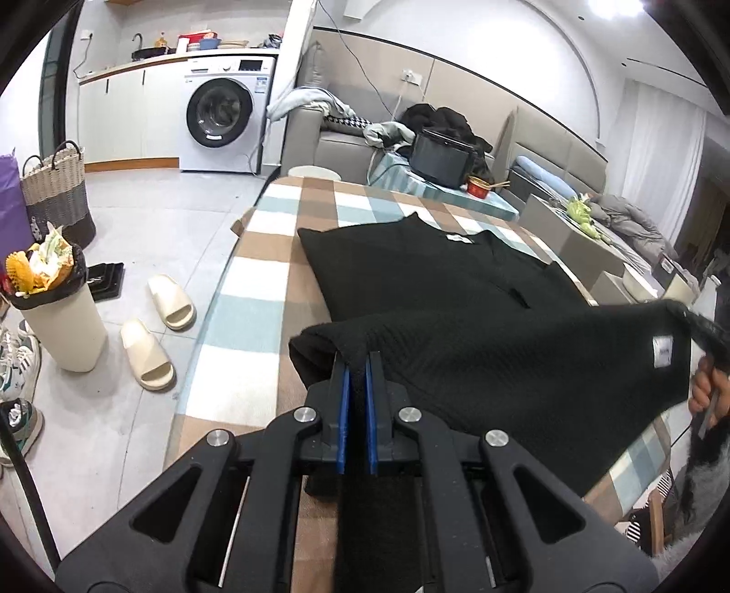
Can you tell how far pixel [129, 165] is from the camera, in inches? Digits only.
67.6
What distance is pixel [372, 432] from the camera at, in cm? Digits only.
7.5
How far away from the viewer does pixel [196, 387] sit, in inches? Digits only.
7.2
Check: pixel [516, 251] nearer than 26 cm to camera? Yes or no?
no
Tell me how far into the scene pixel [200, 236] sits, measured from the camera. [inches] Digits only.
47.8
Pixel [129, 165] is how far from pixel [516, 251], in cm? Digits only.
278.4
